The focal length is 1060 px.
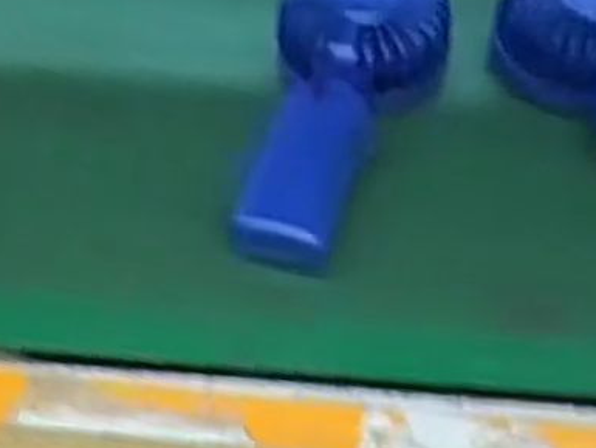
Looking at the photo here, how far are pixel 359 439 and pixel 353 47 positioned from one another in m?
0.191

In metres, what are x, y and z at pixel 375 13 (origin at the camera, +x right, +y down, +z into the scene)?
(0.037, -0.102, 0.510)

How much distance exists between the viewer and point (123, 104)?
0.648 m

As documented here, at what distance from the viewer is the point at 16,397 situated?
414 mm

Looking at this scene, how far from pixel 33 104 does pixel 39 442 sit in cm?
28.0

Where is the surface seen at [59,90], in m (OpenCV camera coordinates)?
(-0.144, -0.080, 0.638)

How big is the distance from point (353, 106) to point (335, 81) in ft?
0.050

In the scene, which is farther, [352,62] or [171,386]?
[352,62]

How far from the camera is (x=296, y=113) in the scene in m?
0.491

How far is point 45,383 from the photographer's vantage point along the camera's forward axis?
417 mm

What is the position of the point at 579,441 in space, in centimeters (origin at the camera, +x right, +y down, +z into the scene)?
(10.8, 8.3, 40.6)

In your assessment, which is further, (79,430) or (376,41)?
(376,41)

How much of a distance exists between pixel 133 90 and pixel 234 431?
0.995ft

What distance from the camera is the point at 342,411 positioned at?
0.411 m

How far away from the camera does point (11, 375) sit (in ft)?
1.369

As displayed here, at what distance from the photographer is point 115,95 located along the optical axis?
2.118 ft

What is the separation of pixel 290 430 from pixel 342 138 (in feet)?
0.472

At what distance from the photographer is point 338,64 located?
49.4cm

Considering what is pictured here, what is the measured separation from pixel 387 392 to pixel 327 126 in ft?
0.429

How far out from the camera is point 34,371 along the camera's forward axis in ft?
1.374

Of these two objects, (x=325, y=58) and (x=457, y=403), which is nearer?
(x=457, y=403)
